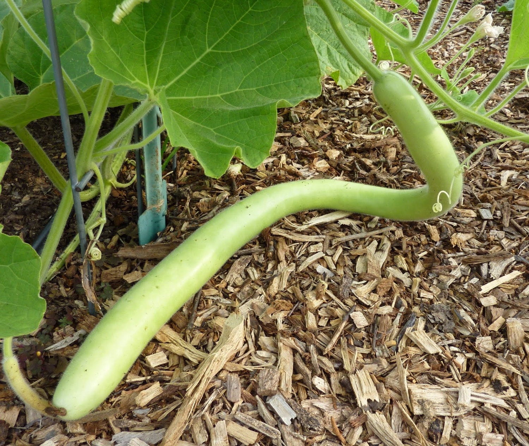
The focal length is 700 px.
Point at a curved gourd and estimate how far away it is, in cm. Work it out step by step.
Location: (246, 226)
Opposite edges: (55, 391), (439, 128)
Size in the image = sqrt((439 - 55)**2 + (391 - 128)**2) = 465 px
Real size ~ 54.4 cm
Distance from the camera = focal length * real size / size in the image = 700 * 54.4 / 465 = 81.9 cm
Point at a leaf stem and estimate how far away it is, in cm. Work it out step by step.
Location: (56, 231)
Opposite edges: (40, 282), (70, 187)
Size in the image = sqrt((70 - 40)**2 + (282 - 187)**2) = 100 px
Real size ~ 10.8 cm
Distance from the camera = focal length * real size / size in the image = 700 * 10.8 / 100 = 75.6 cm
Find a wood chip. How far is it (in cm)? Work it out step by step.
Location: (207, 373)
Opposite edges: (166, 441), (241, 317)
Size in the image = sqrt((241 - 166)**2 + (441 - 317)**2) = 145 px
Real size ~ 16.3 cm
Distance from the camera = focal length * real size / size in the image = 700 * 16.3 / 145 = 78.7 cm
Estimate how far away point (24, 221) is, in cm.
93.4
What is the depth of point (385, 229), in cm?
95.7
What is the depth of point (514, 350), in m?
0.821
